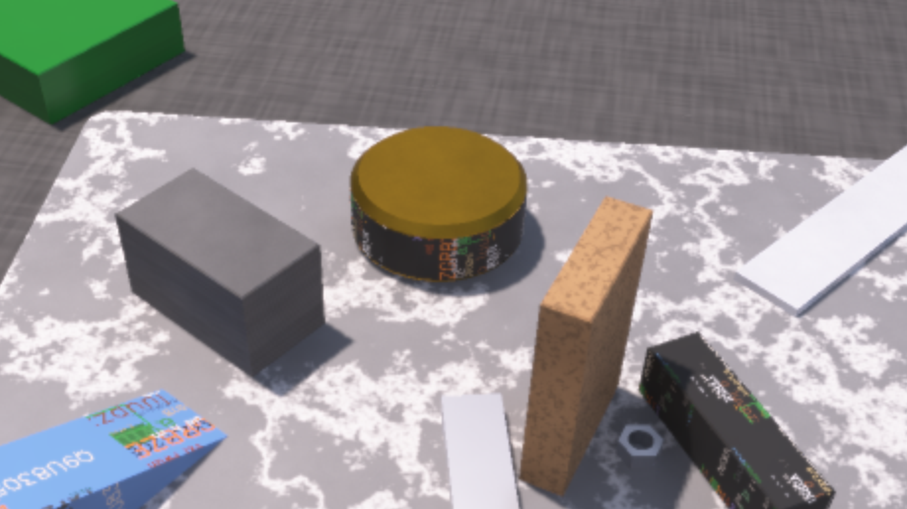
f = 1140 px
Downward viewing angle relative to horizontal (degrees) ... 41 degrees
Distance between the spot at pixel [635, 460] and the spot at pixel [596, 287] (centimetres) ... 9.6 cm
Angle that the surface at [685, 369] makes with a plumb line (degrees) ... 89 degrees
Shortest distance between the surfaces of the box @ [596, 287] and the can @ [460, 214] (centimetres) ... 7.0 cm
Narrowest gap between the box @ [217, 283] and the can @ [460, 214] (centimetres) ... 4.2 cm
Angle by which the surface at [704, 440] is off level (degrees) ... 90 degrees
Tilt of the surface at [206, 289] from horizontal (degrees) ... 89 degrees
